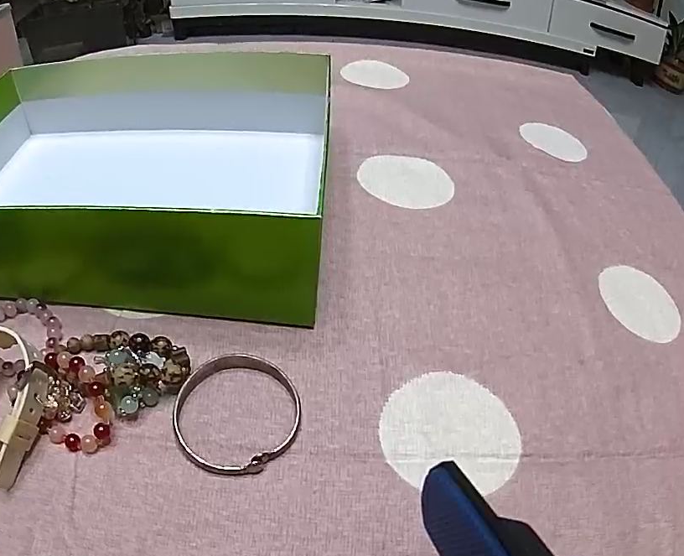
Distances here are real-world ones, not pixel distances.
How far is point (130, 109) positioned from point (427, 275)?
0.906ft

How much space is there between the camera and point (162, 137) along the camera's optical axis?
0.400m

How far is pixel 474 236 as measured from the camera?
1.125 feet

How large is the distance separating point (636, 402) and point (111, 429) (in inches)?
11.33

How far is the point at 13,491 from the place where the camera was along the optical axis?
186 millimetres

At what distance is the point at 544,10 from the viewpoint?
169.7cm

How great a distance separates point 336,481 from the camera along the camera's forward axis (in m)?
0.215

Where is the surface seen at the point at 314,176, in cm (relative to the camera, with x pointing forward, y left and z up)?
(37.1, 1.8, 7.3)

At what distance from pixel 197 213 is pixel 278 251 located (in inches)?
1.61

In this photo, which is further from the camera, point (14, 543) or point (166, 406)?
point (166, 406)

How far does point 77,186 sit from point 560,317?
1.139 feet

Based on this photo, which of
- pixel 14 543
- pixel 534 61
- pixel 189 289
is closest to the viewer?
pixel 14 543

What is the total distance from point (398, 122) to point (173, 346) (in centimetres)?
29.8

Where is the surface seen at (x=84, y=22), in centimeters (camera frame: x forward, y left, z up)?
(147.6, 82.9, 92.1)

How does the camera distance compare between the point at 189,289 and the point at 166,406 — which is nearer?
the point at 166,406

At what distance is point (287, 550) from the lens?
0.624 ft

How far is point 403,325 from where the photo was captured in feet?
0.926

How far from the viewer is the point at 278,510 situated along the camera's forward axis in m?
0.202

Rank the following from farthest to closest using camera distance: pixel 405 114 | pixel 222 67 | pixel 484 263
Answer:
pixel 405 114, pixel 222 67, pixel 484 263

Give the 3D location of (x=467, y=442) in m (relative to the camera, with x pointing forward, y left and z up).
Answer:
(0.235, -0.063, -0.076)

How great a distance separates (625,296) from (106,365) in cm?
33.1

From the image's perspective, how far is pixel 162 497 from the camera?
198mm

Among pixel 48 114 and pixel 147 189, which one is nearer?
pixel 147 189
